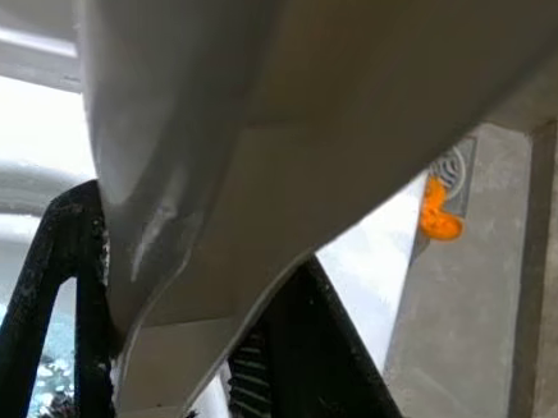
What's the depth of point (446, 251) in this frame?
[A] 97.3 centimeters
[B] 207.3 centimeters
[A]
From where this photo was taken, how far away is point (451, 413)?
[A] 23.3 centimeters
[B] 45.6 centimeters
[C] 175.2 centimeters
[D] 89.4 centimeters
[D]
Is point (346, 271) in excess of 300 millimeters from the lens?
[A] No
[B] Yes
[B]
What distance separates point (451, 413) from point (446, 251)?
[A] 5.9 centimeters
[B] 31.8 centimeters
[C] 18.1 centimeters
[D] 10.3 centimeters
[C]
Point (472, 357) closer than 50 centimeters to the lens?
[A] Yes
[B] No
[B]
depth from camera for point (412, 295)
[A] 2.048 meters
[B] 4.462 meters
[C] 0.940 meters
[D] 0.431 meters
[C]
